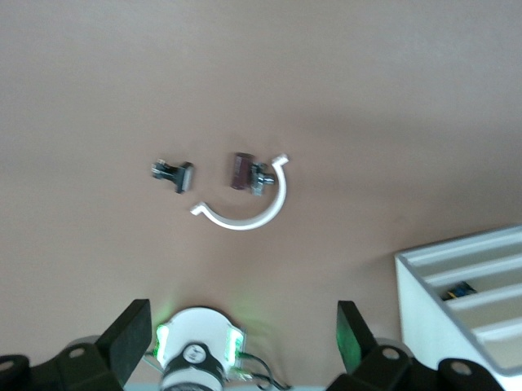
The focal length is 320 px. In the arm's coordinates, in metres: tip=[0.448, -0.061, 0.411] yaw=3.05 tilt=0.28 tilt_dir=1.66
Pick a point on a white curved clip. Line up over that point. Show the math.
White curved clip: pixel (253, 223)
Spot straight below the gripper: (243, 149)
Error right in the picture: about 0.012 m
Error up in the picture: about -0.141 m
Picture right, in the arm's axes = (cos(yaw), sin(yaw)) = (cos(3.05), sin(3.05)) = (-0.996, 0.091)
Picture up, in the arm's axes = (-sin(yaw), cos(yaw)) = (-0.091, -0.996)
Move = error right * picture right + error up * picture up = 0.012 * (-0.996, 0.091) + (-0.141) * (-0.091, -0.996) = (0.001, 0.142) m
New position = tip + move = (0.448, -0.061) + (0.001, 0.142) = (0.449, 0.081) m
Length of the move = sqrt(0.001^2 + 0.142^2) = 0.142 m
Already lined up (within 0.02 m)? 0.142 >= 0.02, so no
